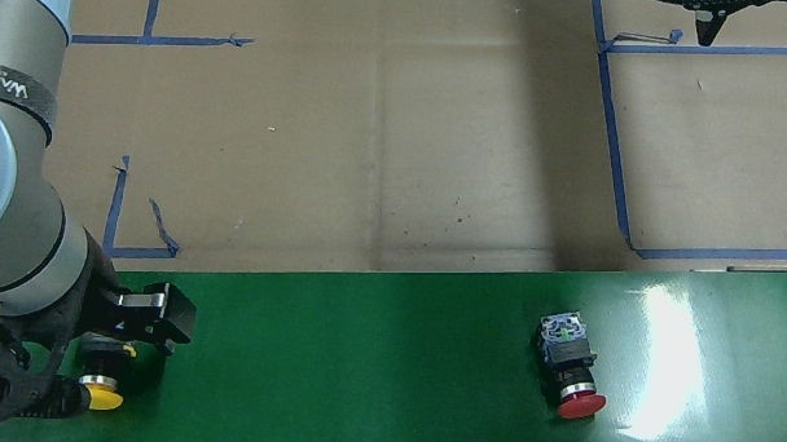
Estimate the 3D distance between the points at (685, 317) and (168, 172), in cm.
50.5
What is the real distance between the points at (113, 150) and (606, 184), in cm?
49.3
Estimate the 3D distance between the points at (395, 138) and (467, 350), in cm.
25.1
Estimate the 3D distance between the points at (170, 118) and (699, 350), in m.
0.552
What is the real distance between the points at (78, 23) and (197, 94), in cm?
15.9
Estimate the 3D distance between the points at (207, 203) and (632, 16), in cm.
49.5
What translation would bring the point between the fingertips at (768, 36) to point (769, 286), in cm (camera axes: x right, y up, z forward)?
6.2, -20.1, 17.0
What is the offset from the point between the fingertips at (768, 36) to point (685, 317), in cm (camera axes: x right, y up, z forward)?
-1.5, -22.5, 15.6
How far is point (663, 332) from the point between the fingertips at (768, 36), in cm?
28.3
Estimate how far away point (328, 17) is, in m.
0.990
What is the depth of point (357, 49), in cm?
97.0
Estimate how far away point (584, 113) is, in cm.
94.2
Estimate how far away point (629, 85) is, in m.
0.964
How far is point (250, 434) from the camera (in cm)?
70.0
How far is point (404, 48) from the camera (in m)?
0.972
